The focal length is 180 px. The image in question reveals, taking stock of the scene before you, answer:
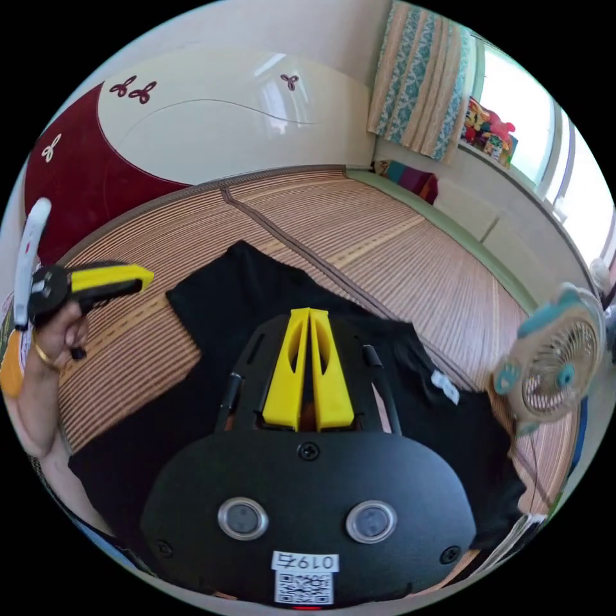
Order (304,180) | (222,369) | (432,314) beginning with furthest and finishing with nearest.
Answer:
(304,180) > (432,314) > (222,369)

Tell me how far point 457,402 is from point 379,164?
1656mm

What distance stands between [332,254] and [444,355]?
1.246ft

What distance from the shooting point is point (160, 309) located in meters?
0.325

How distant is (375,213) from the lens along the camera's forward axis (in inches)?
27.47

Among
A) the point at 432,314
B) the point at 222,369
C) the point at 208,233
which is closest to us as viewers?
the point at 222,369

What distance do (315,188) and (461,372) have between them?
0.920 m

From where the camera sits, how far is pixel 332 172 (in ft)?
3.151

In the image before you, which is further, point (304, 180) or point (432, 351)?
point (304, 180)

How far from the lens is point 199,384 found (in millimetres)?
237

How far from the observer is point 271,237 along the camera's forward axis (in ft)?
1.659

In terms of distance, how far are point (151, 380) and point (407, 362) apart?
47.0 centimetres

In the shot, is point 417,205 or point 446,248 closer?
point 446,248

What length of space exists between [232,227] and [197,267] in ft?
0.639

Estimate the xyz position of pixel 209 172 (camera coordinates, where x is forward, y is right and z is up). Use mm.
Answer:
(558, -406, 575)

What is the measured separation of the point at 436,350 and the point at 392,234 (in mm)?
468

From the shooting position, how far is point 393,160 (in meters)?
1.028

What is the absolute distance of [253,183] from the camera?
0.704m

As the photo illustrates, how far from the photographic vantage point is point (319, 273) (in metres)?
0.430

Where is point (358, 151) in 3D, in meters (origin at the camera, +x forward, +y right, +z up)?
(0.985, 0.380, 1.162)

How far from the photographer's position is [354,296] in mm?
400

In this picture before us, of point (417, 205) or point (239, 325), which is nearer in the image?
point (239, 325)

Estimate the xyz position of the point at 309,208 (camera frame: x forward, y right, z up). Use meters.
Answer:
(0.633, 0.012, 0.389)
